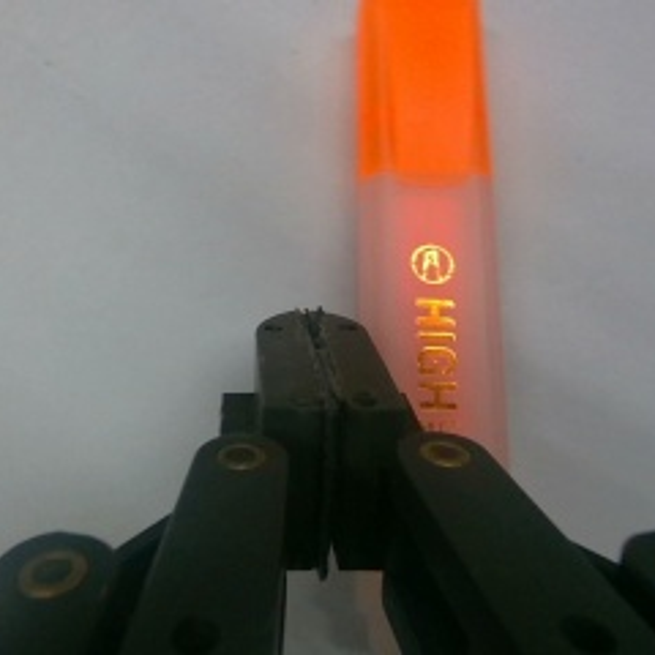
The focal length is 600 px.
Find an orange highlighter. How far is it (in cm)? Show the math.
Location: (429, 285)
Opposite edges: (357, 236), (493, 228)
Size in pixels = √((493 − 357)² + (236 − 228)²) = 136 px
Actual size ≈ 2.8 cm
Distance from the camera = focal length × actual size / size in pixels = 600 × 2.8 / 136 = 12.4 cm
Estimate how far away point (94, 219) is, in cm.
14.1
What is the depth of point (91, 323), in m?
0.137
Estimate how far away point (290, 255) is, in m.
0.138
